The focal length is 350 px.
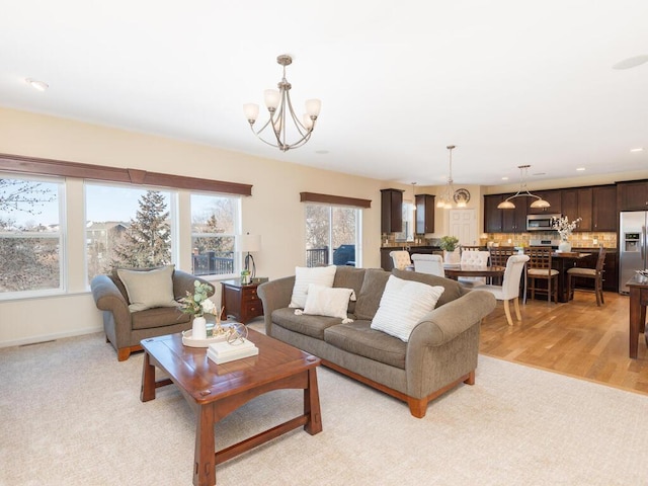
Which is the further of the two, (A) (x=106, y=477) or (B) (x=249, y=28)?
(B) (x=249, y=28)

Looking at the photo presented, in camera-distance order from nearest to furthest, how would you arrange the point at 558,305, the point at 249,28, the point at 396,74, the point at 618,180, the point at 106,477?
the point at 106,477 < the point at 249,28 < the point at 396,74 < the point at 558,305 < the point at 618,180

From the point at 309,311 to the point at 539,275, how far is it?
439cm

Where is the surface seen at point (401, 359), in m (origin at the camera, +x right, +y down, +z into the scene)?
(0.53, 0.81, 2.38)

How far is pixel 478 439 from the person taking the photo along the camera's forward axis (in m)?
2.06

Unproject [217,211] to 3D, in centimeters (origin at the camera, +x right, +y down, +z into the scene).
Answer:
(-162, -48, 525)

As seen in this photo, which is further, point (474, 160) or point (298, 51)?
point (474, 160)

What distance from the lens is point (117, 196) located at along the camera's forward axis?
14.5 feet

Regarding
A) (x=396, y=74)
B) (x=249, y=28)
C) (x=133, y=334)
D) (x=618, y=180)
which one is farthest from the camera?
(x=618, y=180)

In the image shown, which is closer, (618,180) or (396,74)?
(396,74)

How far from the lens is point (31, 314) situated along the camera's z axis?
12.5 ft

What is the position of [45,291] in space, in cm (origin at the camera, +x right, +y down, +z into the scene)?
(-317, 55, 393)

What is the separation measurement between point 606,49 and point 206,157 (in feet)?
14.8

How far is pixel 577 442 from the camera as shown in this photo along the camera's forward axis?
6.65 ft

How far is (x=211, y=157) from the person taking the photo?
5047 millimetres

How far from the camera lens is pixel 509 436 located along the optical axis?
2090 millimetres

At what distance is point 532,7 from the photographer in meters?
1.99

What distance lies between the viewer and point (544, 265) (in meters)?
5.86

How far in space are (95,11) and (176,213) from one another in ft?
9.79

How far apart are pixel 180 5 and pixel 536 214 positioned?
8554 mm

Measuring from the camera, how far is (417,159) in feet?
19.3

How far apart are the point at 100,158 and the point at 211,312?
2924 millimetres

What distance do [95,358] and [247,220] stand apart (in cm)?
276
